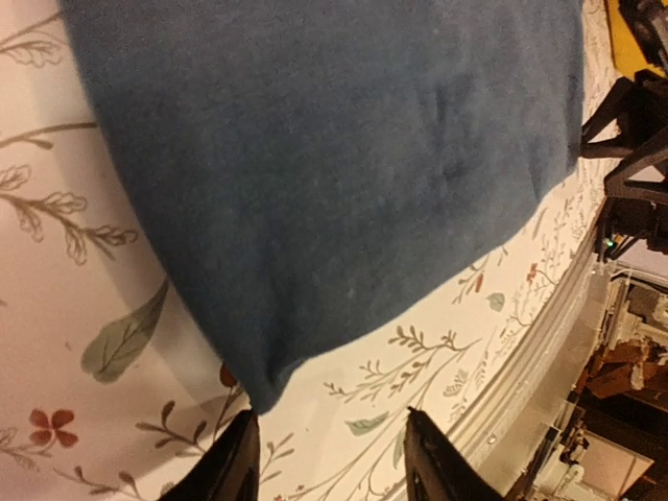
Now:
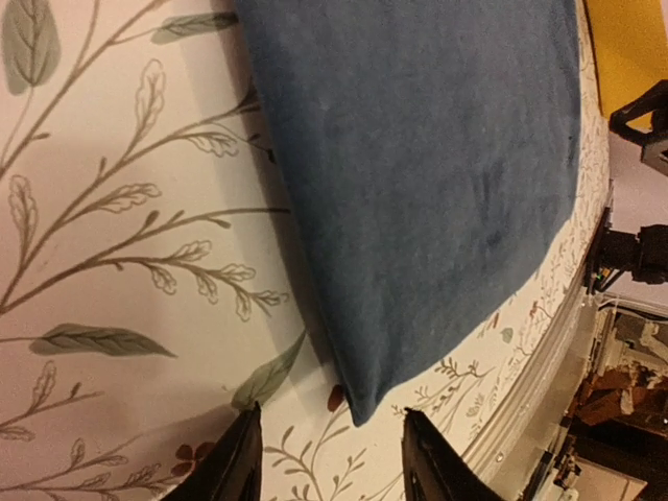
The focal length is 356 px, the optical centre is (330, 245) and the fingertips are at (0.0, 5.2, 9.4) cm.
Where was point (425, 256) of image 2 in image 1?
[332, 185]
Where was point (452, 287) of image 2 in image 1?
[382, 232]
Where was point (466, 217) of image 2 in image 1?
[404, 138]
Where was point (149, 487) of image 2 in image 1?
[12, 454]
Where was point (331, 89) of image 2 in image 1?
out of view
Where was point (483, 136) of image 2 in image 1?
[437, 39]
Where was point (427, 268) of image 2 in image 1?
[336, 203]
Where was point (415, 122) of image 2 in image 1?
[309, 7]
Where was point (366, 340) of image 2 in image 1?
[224, 298]
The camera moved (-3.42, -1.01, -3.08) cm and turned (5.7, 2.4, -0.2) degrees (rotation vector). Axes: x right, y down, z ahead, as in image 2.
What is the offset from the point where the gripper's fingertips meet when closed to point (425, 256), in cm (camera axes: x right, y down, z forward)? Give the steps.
Same point in image 1: (332, 185)
Lens distortion: small
With the camera's turn undone = (332, 185) rotated by (-5.7, -2.4, 0.2) degrees = (317, 221)
Shift in x = 317 − 425 = -108 px
Pixels from centre = 317 − 330 = -13 px
Depth = (focal length × move right − pixels from centre × move ahead) ÷ shift = (356 × (-3.42) − (-13) × (-3.08)) ÷ (-108) = (-1217.52 − 40.04) ÷ (-108) = -1257.56 ÷ (-108) = 11.6 cm
Right of the camera = (x − centre x) × depth ÷ focal length = (425 − 330) × 11.6 ÷ 356 = 3.1 cm
Down from the camera = (y − centre y) × depth ÷ focal length = (256 − 245) × 11.6 ÷ 356 = 0.4 cm
From the fingertips = (right, down, depth) − fingertips = (3.1, 0.4, 11.6) − (0.0, 5.2, 9.4) = (3.1, -4.8, 2.2) cm
Is that point where the fingertips would close? no
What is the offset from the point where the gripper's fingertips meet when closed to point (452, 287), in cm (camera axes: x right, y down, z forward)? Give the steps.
Same point in image 1: (382, 232)
Lens distortion: small
With the camera's turn undone = (382, 232) rotated by (-5.7, -2.4, 0.2) degrees = (367, 268)
Shift in x = 367 − 452 = -85 px
Pixels from centre = 367 − 330 = 37 px
Depth = (focal length × move right − pixels from centre × move ahead) ÷ shift = (356 × (-3.42) − 37 × (-3.08)) ÷ (-85) = (-1217.52 − (-113.96)) ÷ (-85) = -1103.56 ÷ (-85) = 13.0 cm
Right of the camera ≈ 4.7 cm
Down from the camera ≈ 1.6 cm
From the fingertips = (right, down, depth) − fingertips = (4.7, 1.6, 13.0) − (0.0, 5.2, 9.4) = (4.7, -3.6, 3.6) cm
Is that point where the fingertips would close? no
